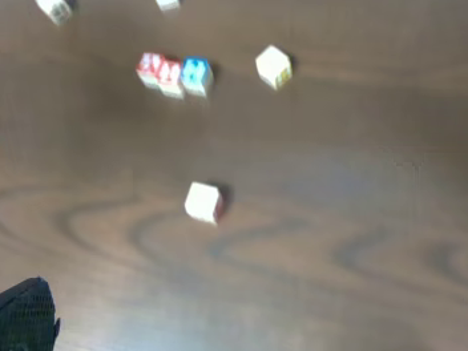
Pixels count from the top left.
the cube at <274, 61> aperture needed ... 4.6 centimeters.
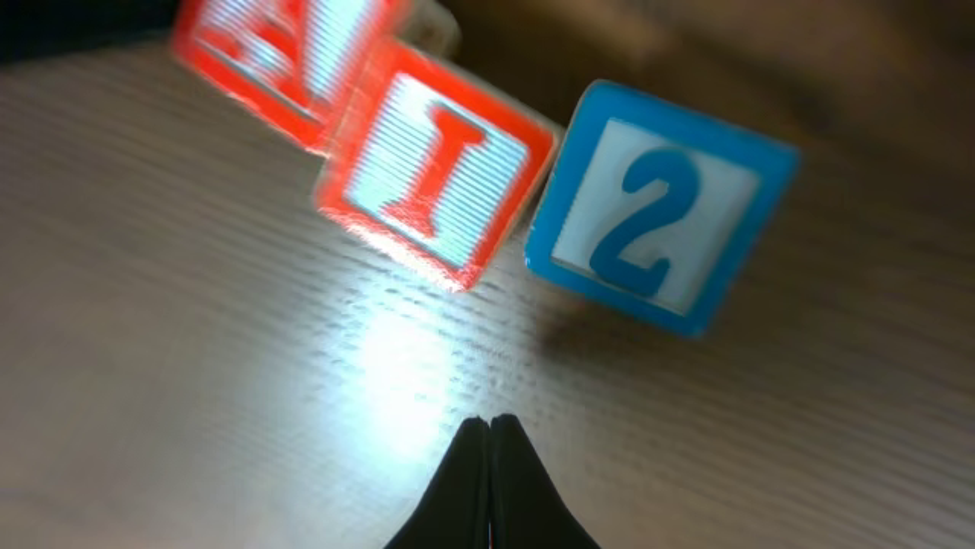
the block at <668, 183> aperture needed ... 3.0 centimeters.
